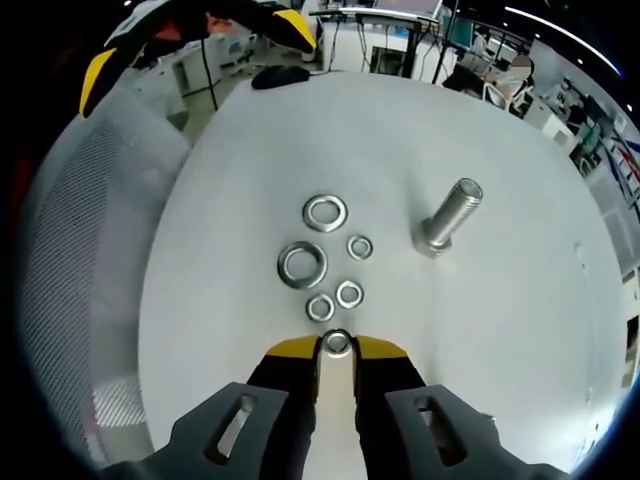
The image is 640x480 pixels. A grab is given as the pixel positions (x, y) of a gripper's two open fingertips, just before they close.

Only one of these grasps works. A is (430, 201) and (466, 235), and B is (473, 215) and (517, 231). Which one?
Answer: A

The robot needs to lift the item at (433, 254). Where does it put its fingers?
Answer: [[414, 200], [480, 231]]

